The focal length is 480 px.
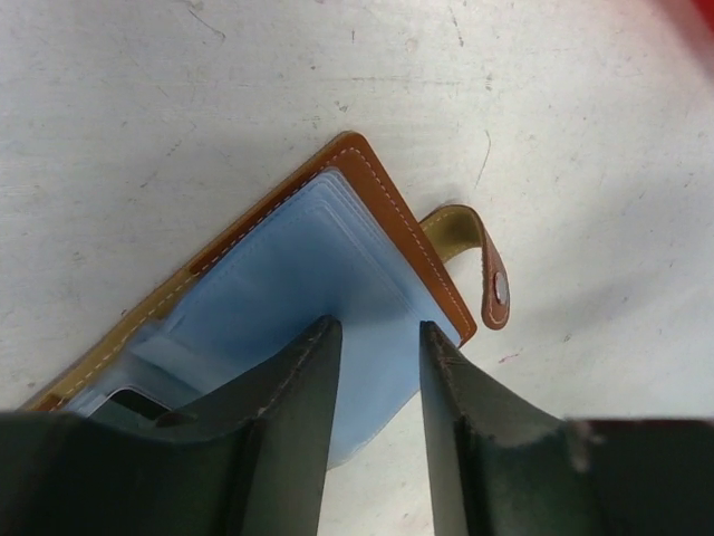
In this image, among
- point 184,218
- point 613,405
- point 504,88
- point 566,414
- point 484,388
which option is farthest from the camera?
point 613,405

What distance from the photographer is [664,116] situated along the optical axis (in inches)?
7.67

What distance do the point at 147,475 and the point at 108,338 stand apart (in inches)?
3.75

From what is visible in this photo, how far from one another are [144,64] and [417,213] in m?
0.087

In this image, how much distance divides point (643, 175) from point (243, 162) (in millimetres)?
178

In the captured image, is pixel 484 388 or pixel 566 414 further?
pixel 566 414

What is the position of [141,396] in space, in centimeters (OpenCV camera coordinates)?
(-5.6, 3.4, 12.9)

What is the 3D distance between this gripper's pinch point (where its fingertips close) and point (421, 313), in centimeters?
2.3

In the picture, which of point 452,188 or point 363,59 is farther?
point 452,188

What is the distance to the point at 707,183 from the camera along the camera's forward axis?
23.7 cm

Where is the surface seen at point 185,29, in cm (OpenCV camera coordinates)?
(-3.6, -5.0, 10.4)

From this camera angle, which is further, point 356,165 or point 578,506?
point 356,165

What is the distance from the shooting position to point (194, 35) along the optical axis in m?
0.105

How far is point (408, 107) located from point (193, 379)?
9.7 cm

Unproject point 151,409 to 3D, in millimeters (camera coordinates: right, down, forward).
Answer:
(-54, 37, 131)

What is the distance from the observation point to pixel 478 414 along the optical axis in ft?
0.247

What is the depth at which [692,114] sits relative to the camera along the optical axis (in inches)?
8.01

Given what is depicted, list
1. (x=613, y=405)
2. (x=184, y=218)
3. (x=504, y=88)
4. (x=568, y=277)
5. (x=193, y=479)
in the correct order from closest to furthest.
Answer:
(x=193, y=479), (x=184, y=218), (x=504, y=88), (x=568, y=277), (x=613, y=405)

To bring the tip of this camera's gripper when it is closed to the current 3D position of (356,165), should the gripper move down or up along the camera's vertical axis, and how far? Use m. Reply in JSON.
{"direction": "up", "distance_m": 0.047}

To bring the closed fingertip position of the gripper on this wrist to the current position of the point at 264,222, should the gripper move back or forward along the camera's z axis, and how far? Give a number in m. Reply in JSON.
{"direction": "back", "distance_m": 0.021}

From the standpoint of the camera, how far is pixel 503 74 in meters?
0.147

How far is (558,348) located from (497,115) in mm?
139

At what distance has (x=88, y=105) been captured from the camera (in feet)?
0.337

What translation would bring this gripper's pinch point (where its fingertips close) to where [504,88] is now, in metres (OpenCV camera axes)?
(0.040, -0.075, 0.001)

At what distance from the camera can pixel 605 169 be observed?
19.2 centimetres

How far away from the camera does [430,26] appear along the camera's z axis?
0.129 metres

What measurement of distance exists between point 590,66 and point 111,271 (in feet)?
0.534
